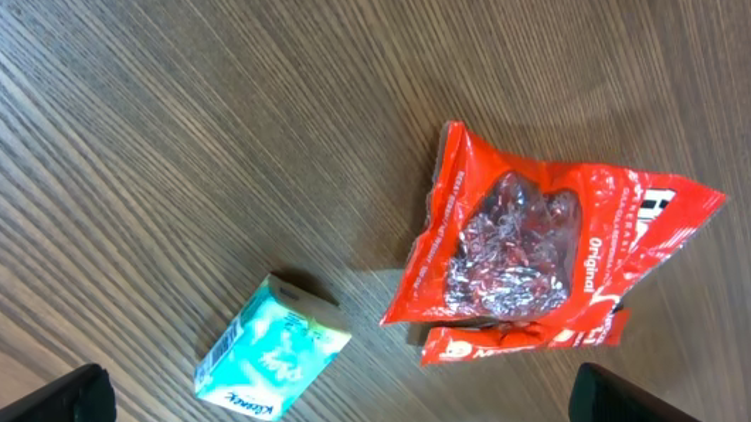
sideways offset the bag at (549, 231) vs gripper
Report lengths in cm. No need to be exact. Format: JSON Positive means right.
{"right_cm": 10}

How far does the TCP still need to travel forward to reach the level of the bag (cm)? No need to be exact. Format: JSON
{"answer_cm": 13}

